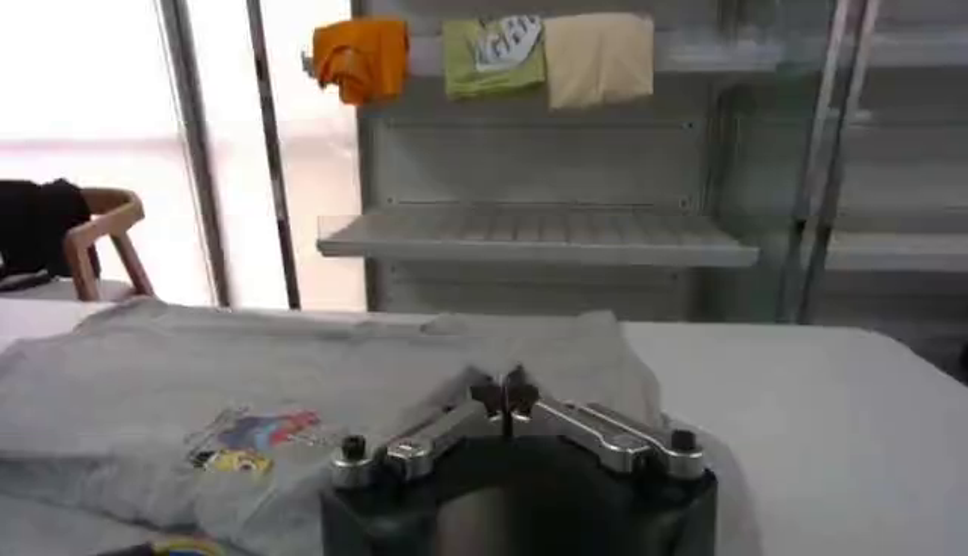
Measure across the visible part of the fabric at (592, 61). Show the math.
True size ≈ 18.7 cm
Edge pixels: (548, 61), (652, 61)
Size in the image = 652 − 548 = 104 px
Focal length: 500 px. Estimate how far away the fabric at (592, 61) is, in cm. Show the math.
Depth = focal length × true size ÷ size in the image = 500 × 18.7 ÷ 104 = 89.9 cm
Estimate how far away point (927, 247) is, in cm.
98.9
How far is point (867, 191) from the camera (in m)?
1.262
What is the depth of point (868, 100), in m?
1.197
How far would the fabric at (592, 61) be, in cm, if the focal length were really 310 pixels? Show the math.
Depth = focal length × true size ÷ size in the image = 310 × 18.7 ÷ 104 = 55.7 cm
